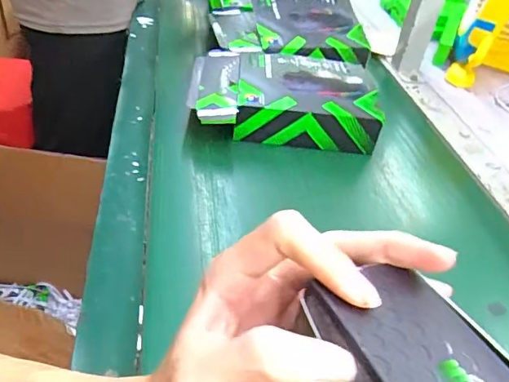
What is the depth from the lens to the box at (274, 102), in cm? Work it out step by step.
Opposite edges: (189, 93), (383, 112)
Physical size across the line of sight ≈ 27.2 cm
Size in pixels = √((383 − 189)² + (112 − 93)²) = 195 px
Focal length ≈ 450 px
Distance = focal length × physical size / size in pixels = 450 × 27.2 / 195 = 62.8 cm
